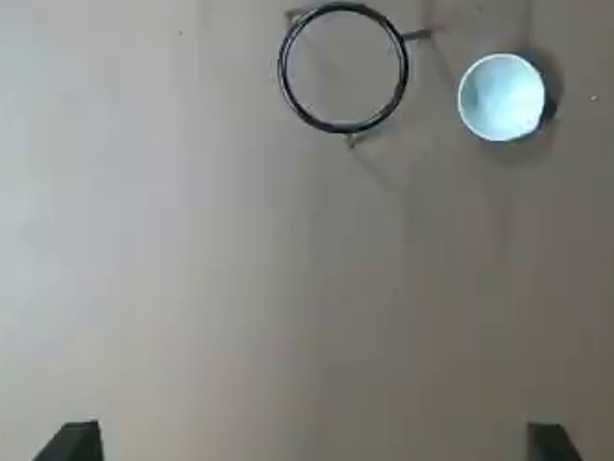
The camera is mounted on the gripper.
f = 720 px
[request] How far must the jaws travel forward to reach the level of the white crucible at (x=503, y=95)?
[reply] Approximately 16.5 in.
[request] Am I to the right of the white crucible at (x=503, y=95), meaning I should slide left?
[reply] No.
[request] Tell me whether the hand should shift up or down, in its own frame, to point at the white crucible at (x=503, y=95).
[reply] Up.
